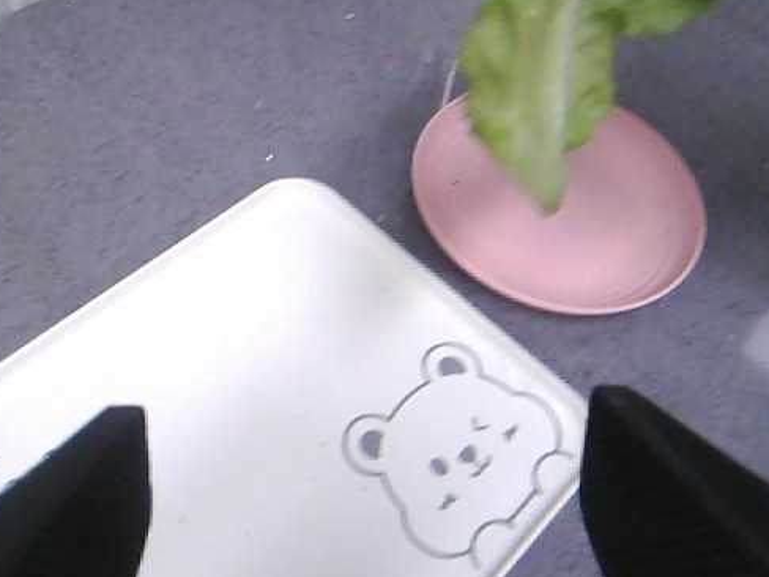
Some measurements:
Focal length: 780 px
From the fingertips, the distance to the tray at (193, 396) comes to 34.2 cm.
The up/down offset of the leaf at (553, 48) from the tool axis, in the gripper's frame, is 3.2 cm up.
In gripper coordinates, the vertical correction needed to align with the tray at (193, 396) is 16.9 cm down.
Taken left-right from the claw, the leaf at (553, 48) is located 8.0 cm to the right.
